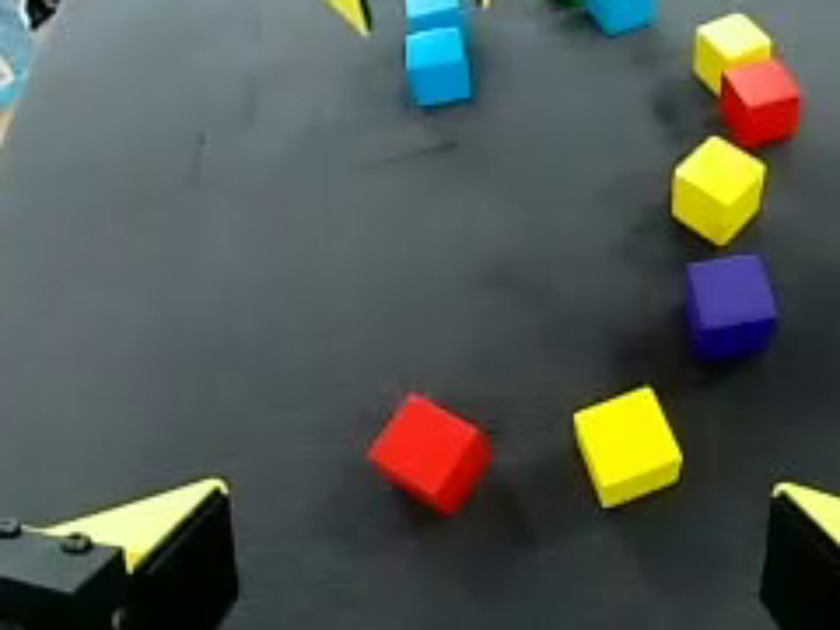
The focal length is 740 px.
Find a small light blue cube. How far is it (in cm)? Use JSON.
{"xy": [435, 50], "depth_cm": 39.1}
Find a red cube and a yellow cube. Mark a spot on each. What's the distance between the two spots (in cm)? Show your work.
Red cube: at (428, 453), depth ≈ 25.4 cm
Yellow cube: at (628, 446), depth ≈ 24.6 cm
Offset across the image ≈ 7.0 cm
Depth offset = 25.4 − 24.6 = 0.8 cm
Distance = √(offset across the image² + depth offset²) = √(7.0² + 0.8²) = 7.0 cm
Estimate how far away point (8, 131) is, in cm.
47.5
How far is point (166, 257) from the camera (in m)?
0.368
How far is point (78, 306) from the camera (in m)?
0.357
